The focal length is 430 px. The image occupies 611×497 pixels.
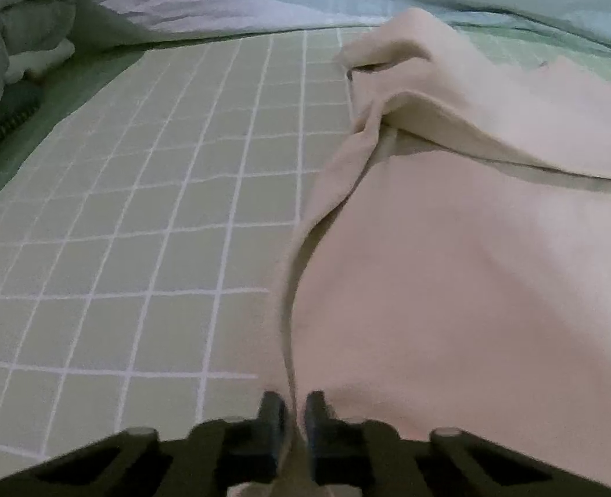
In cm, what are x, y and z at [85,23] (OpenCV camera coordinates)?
(-27.5, -29.4, 44.5)

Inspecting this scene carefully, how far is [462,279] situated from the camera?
7.83 inches

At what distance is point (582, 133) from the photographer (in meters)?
0.295

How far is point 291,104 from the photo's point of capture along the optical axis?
33.6 centimetres

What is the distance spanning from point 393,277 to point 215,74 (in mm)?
301

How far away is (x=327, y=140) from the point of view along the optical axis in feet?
0.965

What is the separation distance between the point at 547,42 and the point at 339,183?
428 millimetres

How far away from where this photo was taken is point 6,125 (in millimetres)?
367

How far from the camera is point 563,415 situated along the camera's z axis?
146 mm

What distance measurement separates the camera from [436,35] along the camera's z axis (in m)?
0.273

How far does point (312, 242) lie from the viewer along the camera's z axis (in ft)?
0.714

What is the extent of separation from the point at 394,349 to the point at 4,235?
279mm

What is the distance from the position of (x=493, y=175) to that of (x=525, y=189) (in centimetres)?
2.3

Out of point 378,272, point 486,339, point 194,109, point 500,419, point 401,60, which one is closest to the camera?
point 500,419

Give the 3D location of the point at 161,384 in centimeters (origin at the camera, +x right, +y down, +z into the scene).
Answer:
(-6.4, 5.9, 17.7)

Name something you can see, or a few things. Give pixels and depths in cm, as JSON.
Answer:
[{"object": "pale pink garment", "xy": [491, 269], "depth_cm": 20.2}, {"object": "green checked bedsheet", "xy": [113, 240], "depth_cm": 24.3}]

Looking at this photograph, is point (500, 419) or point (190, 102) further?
point (190, 102)

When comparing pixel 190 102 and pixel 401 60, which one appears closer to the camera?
pixel 401 60
